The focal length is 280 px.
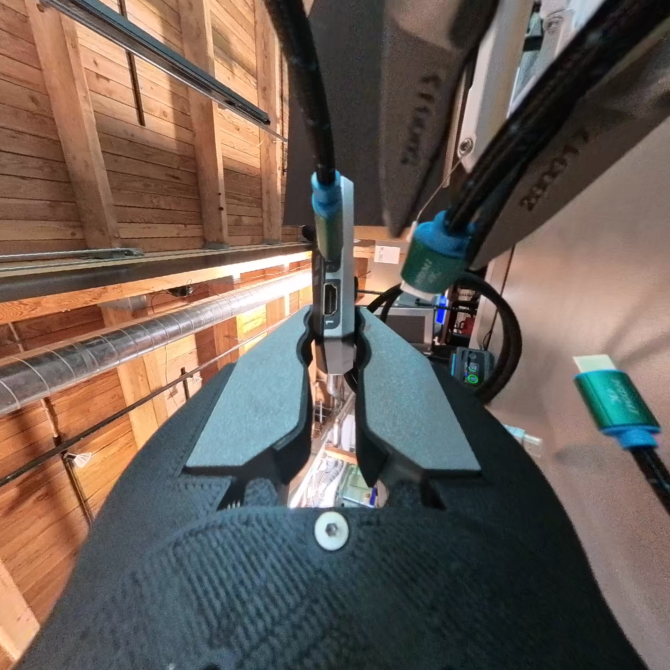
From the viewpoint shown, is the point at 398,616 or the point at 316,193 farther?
the point at 316,193

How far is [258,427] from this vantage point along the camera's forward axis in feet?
0.239

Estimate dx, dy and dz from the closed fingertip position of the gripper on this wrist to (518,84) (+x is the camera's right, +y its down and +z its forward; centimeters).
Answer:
(25.9, -33.8, 24.3)

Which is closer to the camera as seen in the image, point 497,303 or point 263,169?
point 497,303

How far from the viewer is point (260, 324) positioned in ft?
15.401

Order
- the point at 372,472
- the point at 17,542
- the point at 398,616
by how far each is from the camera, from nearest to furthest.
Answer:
the point at 398,616
the point at 372,472
the point at 17,542

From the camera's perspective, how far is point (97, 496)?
8.531 ft

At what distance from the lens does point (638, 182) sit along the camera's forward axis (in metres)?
0.161

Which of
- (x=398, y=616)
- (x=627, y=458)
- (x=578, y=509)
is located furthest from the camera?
(x=578, y=509)

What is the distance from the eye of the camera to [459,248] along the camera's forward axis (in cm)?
8.2

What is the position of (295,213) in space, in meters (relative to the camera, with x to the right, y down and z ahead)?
(-0.078, -0.237, 0.547)

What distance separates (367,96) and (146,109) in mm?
3210

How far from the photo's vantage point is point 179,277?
206.7 cm

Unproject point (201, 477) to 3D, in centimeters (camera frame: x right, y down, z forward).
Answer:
(-2.9, 3.2, 6.2)

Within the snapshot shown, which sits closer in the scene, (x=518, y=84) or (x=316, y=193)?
(x=316, y=193)

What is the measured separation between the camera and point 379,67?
29.4cm

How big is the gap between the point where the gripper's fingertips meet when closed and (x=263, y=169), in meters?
4.680

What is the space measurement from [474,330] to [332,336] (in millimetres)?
569

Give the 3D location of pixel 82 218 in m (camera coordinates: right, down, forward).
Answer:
(-1.905, -0.881, 2.122)

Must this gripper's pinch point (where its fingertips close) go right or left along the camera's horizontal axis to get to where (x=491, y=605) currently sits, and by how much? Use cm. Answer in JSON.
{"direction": "right", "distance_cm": 2.4}

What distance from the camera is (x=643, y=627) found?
0.369 feet

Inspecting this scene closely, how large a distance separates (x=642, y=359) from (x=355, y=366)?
0.139 m

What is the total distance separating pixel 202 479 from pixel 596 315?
0.231 meters

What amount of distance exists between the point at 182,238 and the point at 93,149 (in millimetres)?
1126

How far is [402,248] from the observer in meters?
4.884

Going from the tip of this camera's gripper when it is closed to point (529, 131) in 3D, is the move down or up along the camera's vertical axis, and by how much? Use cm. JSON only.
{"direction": "up", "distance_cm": 2.7}

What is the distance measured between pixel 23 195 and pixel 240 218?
2226 mm
